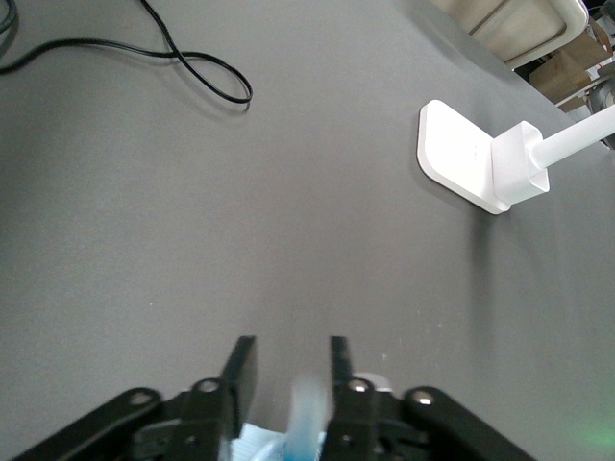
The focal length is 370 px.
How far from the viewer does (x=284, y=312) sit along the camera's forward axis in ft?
1.016

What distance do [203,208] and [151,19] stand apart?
0.182 m

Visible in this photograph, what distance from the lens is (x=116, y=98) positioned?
290 millimetres

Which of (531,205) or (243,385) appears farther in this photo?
(531,205)

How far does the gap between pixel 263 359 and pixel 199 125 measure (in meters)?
0.203

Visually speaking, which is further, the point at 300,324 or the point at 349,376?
the point at 300,324

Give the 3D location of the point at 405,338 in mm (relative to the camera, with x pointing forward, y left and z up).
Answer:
(368, -94, -106)

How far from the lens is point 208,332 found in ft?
0.896

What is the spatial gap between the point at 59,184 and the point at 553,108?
33.50 inches

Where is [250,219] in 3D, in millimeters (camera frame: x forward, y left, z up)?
(319, 51, 11)

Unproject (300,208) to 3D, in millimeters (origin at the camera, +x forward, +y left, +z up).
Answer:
(349, 9, 22)

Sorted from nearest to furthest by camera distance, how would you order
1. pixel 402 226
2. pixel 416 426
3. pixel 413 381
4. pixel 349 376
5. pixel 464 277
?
pixel 416 426, pixel 349 376, pixel 413 381, pixel 402 226, pixel 464 277

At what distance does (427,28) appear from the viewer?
0.574 m

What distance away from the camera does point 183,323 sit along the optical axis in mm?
266

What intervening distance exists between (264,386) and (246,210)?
0.143 metres

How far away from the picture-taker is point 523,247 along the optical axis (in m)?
0.531

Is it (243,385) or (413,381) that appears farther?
(413,381)

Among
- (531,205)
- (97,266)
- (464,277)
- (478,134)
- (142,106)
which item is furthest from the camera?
(531,205)

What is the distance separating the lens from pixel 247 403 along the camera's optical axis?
0.469 feet

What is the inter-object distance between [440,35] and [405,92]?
0.595 ft

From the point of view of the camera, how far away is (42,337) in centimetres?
22.2

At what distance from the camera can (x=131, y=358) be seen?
0.797 feet
